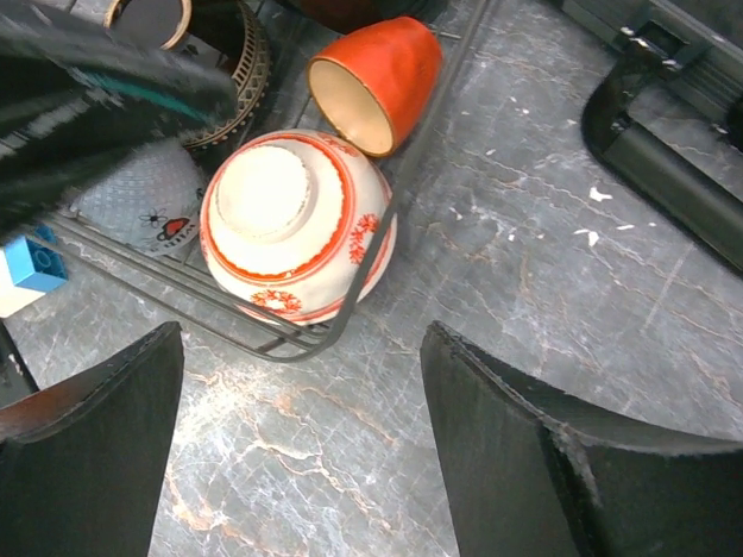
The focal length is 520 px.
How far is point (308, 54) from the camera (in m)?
0.351
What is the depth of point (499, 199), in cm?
29.9
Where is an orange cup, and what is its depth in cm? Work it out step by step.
Position in the image: (375, 72)
Edges: (332, 123), (433, 34)
Span in the image = √((433 - 332)² + (123 - 34)²) = 135 px
Actual span ≈ 7.0 cm
Depth = focal length × actual span / span in the image = 520 × 7.0 / 135 = 27.0 cm
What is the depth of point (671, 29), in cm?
23.9
